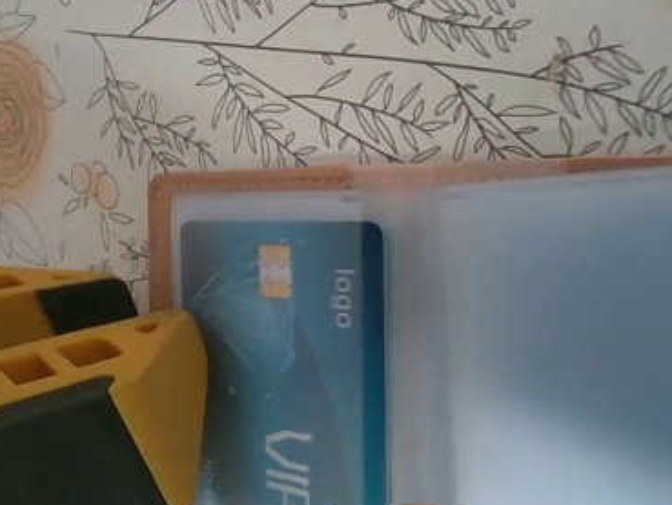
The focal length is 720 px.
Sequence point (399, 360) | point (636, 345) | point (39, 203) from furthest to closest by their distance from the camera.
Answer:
point (39, 203), point (399, 360), point (636, 345)

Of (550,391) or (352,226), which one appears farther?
(352,226)

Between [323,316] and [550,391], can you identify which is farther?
[323,316]

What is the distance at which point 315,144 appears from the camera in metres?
0.152

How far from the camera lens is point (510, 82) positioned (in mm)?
128

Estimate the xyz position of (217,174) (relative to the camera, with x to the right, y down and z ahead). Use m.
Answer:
(-0.027, -0.018, 0.167)

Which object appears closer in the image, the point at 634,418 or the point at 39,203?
the point at 634,418

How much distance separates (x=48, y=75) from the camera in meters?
0.198

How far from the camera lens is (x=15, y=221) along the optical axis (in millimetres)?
213

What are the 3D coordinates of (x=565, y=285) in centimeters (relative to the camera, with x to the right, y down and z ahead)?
(3.8, 0.5, 11.7)

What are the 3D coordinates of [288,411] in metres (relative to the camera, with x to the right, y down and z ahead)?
(-0.010, 0.033, 0.150)

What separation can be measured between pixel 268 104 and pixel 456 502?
0.298 ft

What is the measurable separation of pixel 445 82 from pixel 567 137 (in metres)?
0.026

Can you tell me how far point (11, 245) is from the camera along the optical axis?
21.5cm

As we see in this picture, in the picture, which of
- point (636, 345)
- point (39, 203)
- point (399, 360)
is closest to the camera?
point (636, 345)

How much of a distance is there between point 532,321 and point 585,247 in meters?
0.016

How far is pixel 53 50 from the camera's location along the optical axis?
7.70 inches

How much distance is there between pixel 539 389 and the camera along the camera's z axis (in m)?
0.121

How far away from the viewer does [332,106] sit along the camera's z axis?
14.9 centimetres

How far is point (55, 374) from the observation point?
0.416ft

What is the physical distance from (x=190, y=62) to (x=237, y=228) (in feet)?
0.142

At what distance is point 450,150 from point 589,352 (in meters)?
0.045

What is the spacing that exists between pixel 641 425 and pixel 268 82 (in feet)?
0.332
